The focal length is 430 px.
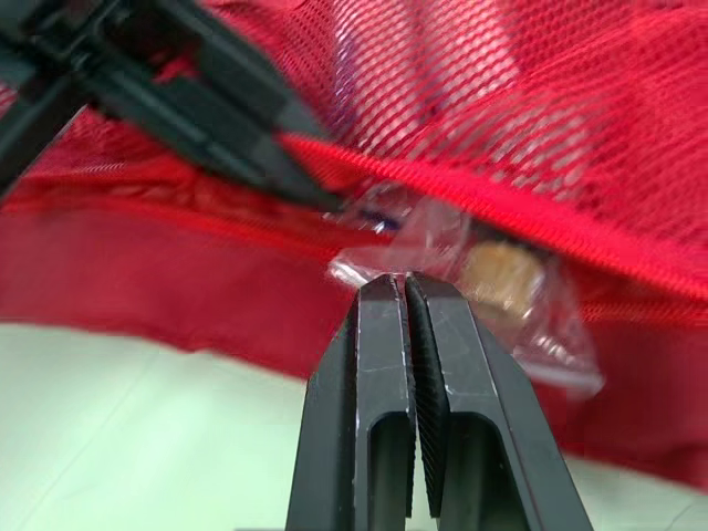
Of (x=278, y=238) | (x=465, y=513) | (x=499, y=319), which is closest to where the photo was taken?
(x=465, y=513)

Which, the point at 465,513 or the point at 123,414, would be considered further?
the point at 123,414

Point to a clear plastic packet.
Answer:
(498,288)

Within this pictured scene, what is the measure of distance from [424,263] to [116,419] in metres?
0.11

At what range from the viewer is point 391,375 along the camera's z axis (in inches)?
2.49

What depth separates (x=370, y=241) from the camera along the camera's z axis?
0.12m

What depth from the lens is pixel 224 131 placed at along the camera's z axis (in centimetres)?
11.5

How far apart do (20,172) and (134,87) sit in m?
0.04

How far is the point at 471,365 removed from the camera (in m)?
0.07

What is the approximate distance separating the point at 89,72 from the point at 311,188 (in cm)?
6.4

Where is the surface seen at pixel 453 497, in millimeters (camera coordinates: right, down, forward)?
(15, 35, 65)

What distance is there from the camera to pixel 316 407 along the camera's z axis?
6.2cm

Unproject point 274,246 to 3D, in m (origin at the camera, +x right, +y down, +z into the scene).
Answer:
(-0.026, -0.006, 0.139)

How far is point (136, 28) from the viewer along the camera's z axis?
0.374 feet

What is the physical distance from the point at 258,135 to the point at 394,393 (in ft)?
0.28

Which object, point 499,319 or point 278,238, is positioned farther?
point 278,238

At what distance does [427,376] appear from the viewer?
0.224 ft

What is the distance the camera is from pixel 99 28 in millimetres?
109
